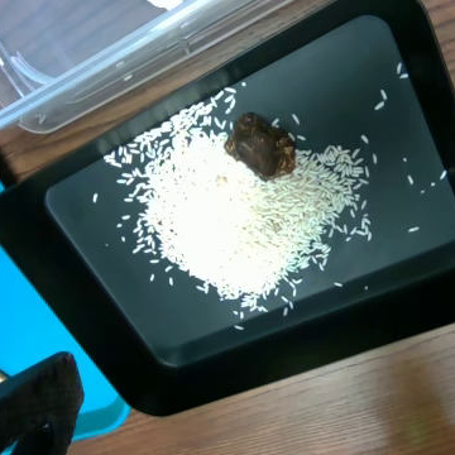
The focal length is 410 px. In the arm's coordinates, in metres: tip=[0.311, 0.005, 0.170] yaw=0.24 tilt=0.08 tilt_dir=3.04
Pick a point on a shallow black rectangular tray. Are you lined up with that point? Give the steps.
Shallow black rectangular tray: pixel (167, 381)
Spot straight below the gripper: (297, 172)
Error right in the picture ≈ -0.098 m
Error up in the picture ≈ -0.169 m
Picture right, in the arm's axes = (cos(yaw), sin(yaw)) = (cos(0.24), sin(0.24)) = (0.971, 0.238)
Picture up, in the arm's axes = (-sin(yaw), cos(yaw)) = (-0.238, 0.971)
Move = error right × picture right + error up × picture up = -0.098 × (0.971, 0.238) + (-0.169) × (-0.238, 0.971) = (-0.055, -0.187) m
New position = tip + move = (0.311, 0.005) + (-0.055, -0.187) = (0.256, -0.182) m
Length of the move = √((-0.055)² + (-0.187)²) = 0.195 m
Lined up (within 0.02 m)? 0.195 ≥ 0.02, so no
